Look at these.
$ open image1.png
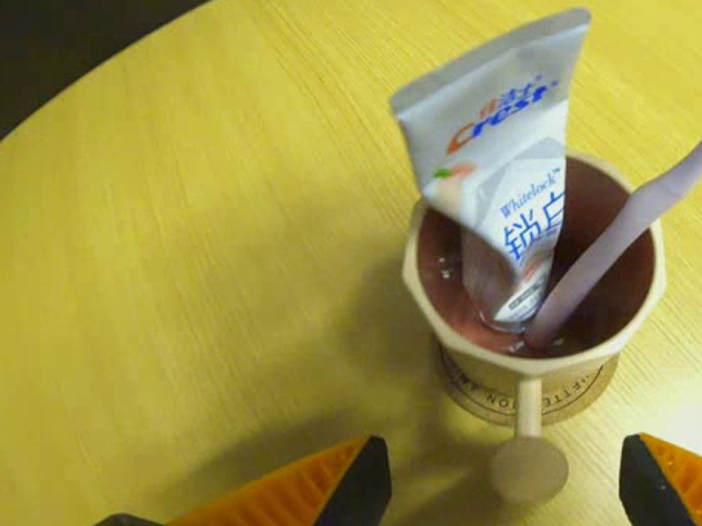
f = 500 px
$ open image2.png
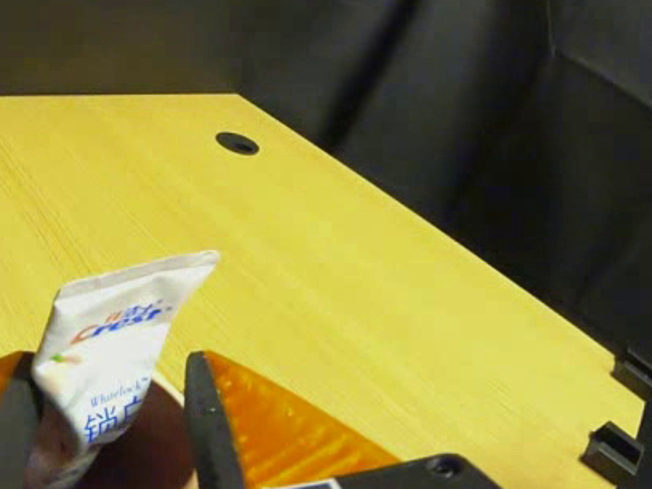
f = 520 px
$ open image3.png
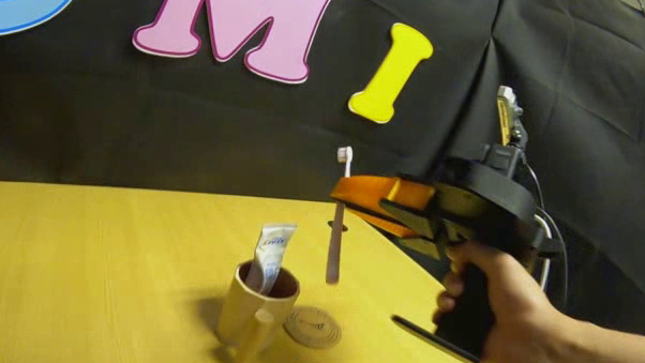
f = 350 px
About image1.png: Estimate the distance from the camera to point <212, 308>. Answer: 28.3cm
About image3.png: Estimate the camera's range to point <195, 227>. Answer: 58.2cm
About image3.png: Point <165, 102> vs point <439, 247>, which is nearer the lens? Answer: point <439, 247>
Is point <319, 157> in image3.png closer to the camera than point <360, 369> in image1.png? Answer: no
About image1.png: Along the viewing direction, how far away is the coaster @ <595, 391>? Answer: 20.7cm
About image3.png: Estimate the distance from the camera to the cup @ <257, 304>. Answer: 33.9cm
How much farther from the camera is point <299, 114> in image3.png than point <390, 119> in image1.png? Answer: 41.8cm
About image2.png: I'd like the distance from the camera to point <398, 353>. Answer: 41.0cm
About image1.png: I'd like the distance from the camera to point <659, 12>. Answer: 30.3cm
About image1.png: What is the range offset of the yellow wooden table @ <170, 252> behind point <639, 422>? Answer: 11.2cm
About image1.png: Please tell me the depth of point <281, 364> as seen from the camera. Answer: 25.8cm
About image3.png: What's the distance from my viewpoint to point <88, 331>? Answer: 27.4cm
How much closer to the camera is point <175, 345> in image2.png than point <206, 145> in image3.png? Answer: 34.1cm
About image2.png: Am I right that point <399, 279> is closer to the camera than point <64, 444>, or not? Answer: no
